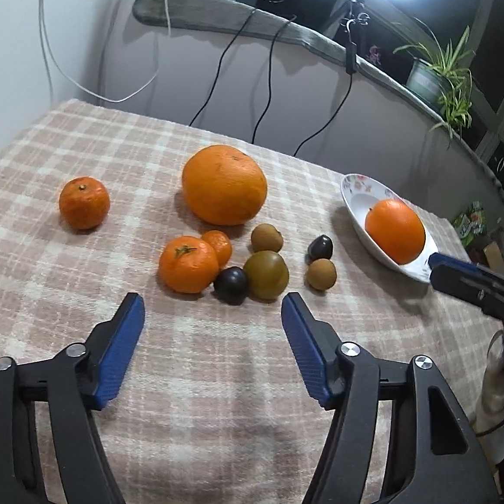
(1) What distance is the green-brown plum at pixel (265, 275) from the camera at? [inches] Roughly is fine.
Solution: Approx. 7 inches.
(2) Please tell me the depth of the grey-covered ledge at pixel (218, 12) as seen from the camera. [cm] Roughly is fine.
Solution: Approx. 36 centimetres.
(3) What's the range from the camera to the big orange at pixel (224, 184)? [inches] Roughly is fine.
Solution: Approx. 8 inches.
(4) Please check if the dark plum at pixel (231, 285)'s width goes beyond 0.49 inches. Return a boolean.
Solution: True
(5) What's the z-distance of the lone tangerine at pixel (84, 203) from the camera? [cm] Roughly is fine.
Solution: Approx. 17 centimetres.
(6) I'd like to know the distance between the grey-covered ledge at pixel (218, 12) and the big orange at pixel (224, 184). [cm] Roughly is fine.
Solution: Approx. 38 centimetres.
